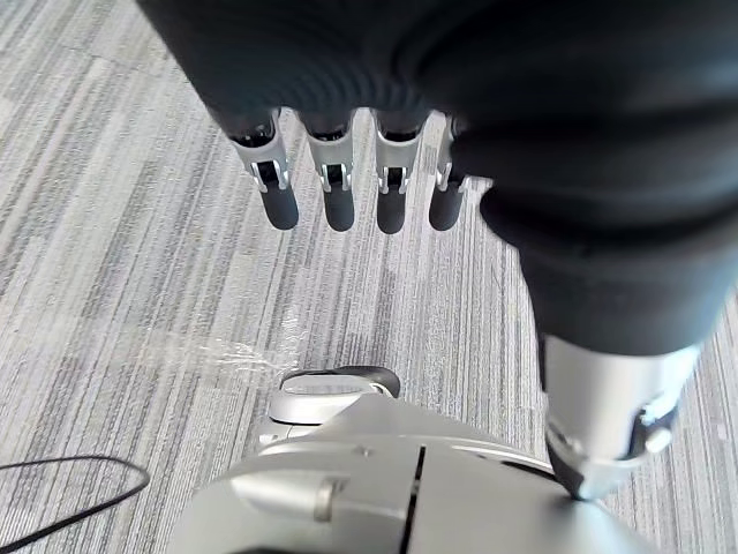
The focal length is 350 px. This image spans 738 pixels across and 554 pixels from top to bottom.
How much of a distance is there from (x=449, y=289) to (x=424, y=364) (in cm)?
16.6

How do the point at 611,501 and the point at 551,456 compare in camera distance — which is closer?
the point at 551,456

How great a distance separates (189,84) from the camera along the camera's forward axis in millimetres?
662

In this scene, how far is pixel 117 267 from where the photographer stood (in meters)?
0.541

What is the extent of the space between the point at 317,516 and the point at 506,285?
0.752 metres

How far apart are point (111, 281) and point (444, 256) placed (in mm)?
589

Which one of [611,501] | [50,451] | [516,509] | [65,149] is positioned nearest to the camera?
[516,509]

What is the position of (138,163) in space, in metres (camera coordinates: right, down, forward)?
(-0.409, -0.211, 0.593)

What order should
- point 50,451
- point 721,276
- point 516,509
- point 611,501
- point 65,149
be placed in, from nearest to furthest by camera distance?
point 721,276 < point 516,509 < point 50,451 < point 65,149 < point 611,501

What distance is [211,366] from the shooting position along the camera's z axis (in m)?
0.544

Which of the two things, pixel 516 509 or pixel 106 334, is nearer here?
pixel 516 509

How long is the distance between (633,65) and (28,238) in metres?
0.731

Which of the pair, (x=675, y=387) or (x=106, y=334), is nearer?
(x=675, y=387)

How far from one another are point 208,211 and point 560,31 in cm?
65.9

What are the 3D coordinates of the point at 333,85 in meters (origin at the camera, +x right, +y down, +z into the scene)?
(-0.008, -0.036, 0.062)

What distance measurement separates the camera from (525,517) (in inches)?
2.64

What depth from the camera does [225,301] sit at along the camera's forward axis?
1.885 feet

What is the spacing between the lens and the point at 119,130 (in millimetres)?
598

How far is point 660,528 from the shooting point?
759 mm

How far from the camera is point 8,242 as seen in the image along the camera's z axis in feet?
1.662

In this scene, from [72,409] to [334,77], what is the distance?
628 mm

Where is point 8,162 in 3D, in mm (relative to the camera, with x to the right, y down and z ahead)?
(-577, -196, 534)

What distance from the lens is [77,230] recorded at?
539mm
